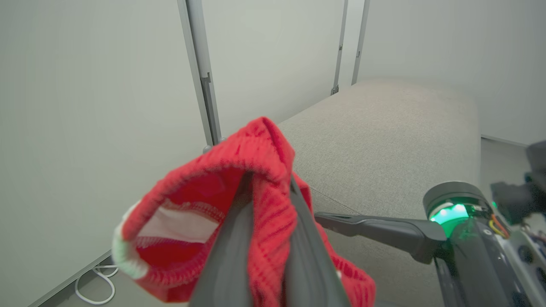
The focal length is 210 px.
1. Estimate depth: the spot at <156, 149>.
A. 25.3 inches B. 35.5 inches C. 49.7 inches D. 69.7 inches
A.
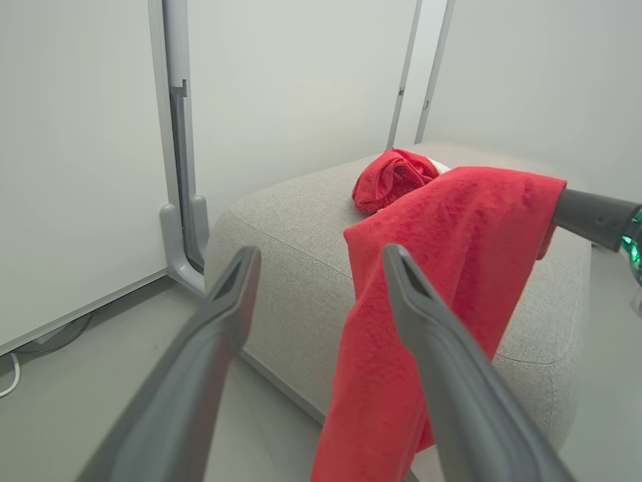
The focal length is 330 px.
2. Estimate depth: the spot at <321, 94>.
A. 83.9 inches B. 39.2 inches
B.
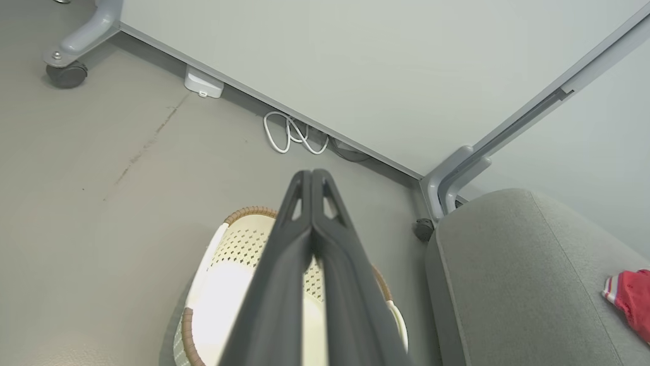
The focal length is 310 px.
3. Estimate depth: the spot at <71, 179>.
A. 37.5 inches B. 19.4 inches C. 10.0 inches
B.
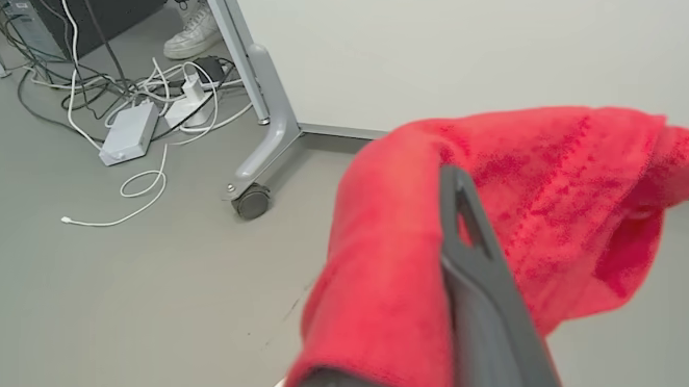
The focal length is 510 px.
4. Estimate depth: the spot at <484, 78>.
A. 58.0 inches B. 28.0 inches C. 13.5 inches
B.
